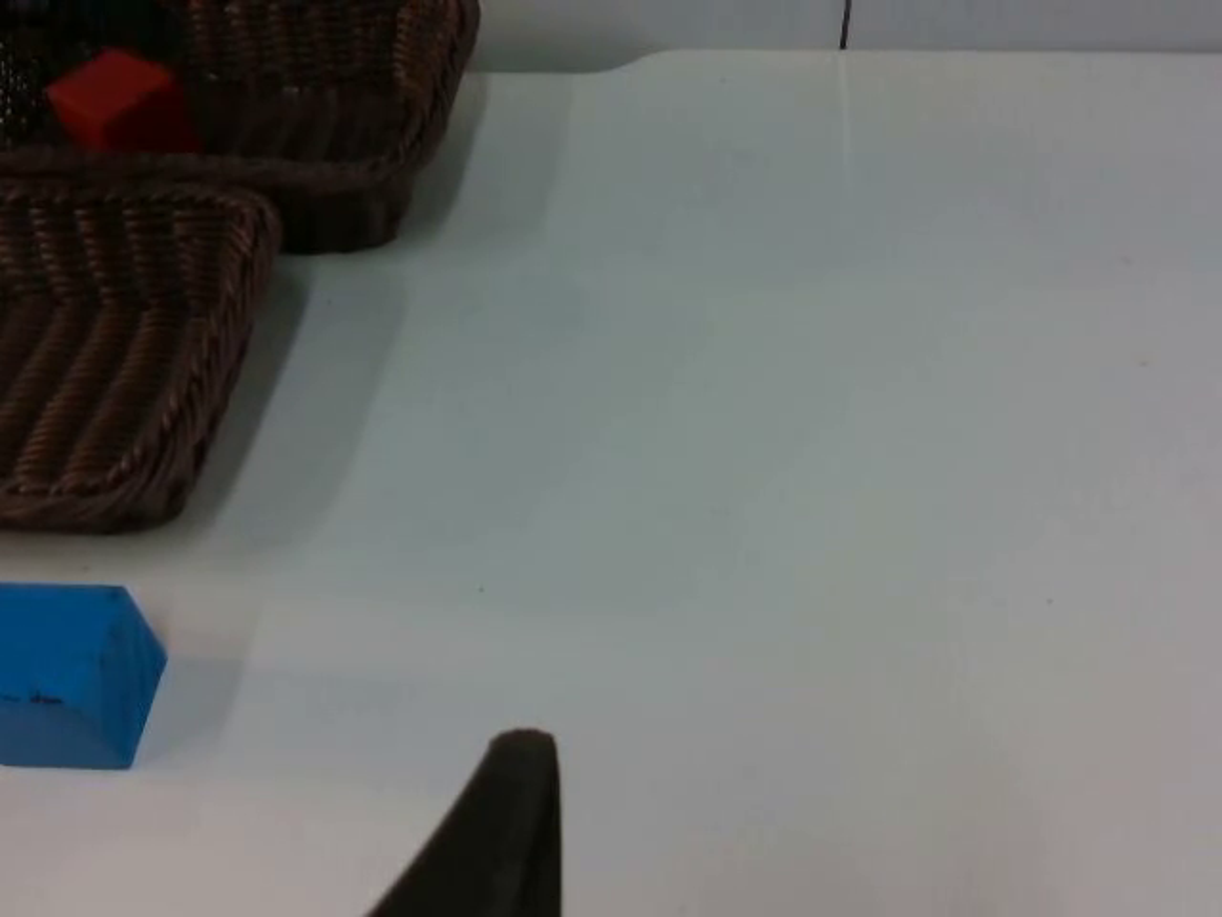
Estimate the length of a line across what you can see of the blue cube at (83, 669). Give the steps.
Real size: about 6.5 cm
Opposite edges: (83, 587), (83, 767)
Size in the image = 767 - 587 = 180 px
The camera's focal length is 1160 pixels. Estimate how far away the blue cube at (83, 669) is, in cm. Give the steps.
Depth = focal length * real size / size in the image = 1160 * 6.5 / 180 = 41.9 cm
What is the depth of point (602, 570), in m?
0.48
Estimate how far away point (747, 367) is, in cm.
55.1
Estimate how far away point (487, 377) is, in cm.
55.3
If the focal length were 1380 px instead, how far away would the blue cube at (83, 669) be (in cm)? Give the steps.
Depth = focal length * real size / size in the image = 1380 * 6.5 / 180 = 49.8 cm
